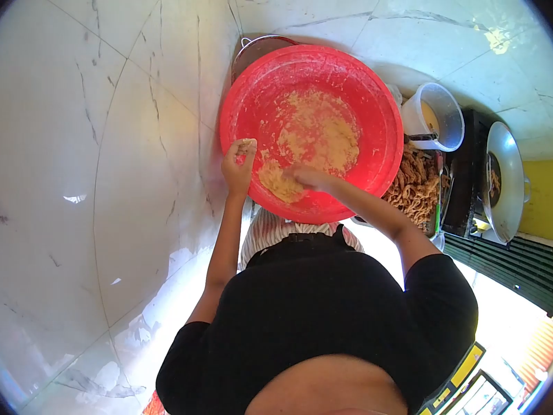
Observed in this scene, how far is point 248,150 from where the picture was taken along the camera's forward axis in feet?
1.363

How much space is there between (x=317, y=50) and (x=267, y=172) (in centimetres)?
34.8

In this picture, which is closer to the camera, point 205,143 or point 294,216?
point 205,143

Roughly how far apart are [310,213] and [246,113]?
31.3 centimetres

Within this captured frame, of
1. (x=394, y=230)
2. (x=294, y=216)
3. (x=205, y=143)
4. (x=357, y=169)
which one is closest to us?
(x=394, y=230)

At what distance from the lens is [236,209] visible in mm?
439

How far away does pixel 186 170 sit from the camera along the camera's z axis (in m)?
0.362

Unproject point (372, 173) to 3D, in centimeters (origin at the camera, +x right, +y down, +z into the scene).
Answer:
(25.6, -9.0, 52.2)

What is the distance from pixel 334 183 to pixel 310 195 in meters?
0.146

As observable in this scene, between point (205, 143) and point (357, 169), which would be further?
point (357, 169)

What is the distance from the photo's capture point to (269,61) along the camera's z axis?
42.7cm

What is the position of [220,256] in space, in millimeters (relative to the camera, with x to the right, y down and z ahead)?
(-114, 101, 417)

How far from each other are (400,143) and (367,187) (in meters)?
0.143

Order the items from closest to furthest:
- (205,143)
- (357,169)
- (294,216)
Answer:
1. (205,143)
2. (294,216)
3. (357,169)

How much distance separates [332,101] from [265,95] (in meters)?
0.206

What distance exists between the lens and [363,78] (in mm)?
440

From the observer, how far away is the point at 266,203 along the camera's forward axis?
480 millimetres

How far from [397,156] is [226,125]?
416 millimetres

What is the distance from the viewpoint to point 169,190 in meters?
0.305

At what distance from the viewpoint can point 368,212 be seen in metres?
0.407

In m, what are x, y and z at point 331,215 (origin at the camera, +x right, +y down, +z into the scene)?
(0.128, 0.019, 0.483)

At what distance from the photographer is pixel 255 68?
0.427 metres
